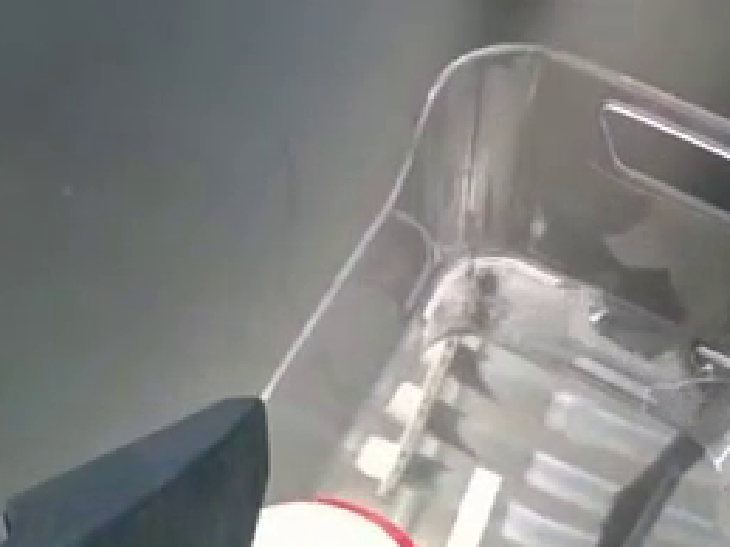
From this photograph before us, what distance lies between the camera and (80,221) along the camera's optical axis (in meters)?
0.376

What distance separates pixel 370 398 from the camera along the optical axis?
1.118 ft

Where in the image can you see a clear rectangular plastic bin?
[725, 339]

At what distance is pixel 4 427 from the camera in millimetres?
337

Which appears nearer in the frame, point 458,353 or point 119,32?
point 458,353

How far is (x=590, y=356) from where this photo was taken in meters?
0.344

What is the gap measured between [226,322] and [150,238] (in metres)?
0.048

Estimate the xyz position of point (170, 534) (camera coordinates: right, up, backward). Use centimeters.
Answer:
(-1.7, -2.4, -8.6)

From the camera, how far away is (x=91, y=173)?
0.386 metres

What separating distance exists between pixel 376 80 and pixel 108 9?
0.403ft

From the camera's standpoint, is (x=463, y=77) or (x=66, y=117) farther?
(x=66, y=117)

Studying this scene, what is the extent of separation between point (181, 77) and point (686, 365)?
9.64 inches

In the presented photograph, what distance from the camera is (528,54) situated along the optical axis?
0.276 meters

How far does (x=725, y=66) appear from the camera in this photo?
0.420 m

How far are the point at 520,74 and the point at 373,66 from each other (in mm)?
144

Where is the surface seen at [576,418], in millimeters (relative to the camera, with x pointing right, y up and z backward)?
(80, -55, -335)

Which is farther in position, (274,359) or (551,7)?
(551,7)

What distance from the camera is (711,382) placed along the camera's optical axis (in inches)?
13.21
